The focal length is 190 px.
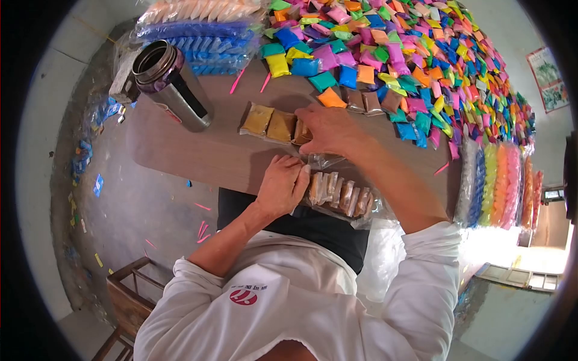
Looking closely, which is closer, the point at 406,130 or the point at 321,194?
the point at 321,194

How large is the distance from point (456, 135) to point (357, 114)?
0.397m

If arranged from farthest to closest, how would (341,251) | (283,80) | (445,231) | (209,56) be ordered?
(341,251) > (283,80) > (209,56) > (445,231)

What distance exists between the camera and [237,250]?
0.320 m

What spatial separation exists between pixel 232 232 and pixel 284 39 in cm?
45.5

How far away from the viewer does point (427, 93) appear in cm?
41.4

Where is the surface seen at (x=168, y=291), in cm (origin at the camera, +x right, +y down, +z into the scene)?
(-22.2, 19.4, 21.1)

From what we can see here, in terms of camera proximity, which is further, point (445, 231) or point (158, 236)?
point (158, 236)

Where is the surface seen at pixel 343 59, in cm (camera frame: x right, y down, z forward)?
(11.7, -30.6, 39.8)

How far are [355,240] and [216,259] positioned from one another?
362 millimetres

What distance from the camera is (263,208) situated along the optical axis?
31.7 cm

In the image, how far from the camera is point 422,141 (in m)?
0.431

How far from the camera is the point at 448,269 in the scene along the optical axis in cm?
16.6

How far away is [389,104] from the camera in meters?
0.402

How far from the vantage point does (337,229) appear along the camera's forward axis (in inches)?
19.17

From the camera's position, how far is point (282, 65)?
37.1cm

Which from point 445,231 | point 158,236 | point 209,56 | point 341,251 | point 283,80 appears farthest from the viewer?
point 158,236

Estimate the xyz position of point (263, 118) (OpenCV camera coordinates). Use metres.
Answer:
(-0.072, -0.123, 0.364)

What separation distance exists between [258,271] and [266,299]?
0.090m

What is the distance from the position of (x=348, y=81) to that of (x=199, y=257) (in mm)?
523

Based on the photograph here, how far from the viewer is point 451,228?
7.67 inches

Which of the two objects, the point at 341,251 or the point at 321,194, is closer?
the point at 321,194

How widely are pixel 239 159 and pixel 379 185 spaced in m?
0.264
